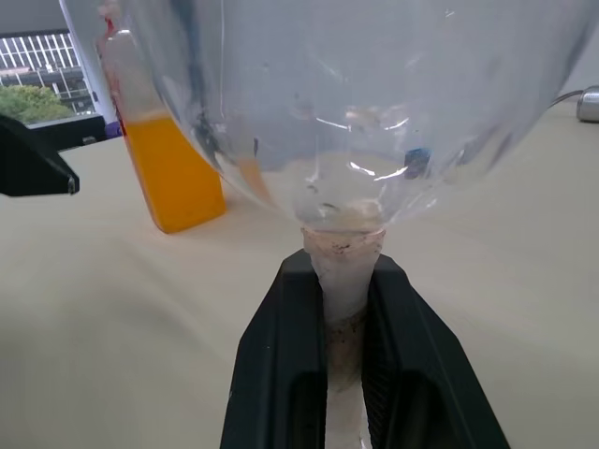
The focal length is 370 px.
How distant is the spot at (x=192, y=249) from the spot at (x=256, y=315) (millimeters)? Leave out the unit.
218
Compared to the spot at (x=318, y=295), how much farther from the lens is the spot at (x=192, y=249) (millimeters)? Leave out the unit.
205
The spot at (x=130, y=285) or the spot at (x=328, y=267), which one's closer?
spot at (x=328, y=267)
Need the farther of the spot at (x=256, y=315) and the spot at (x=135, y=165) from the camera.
spot at (x=135, y=165)
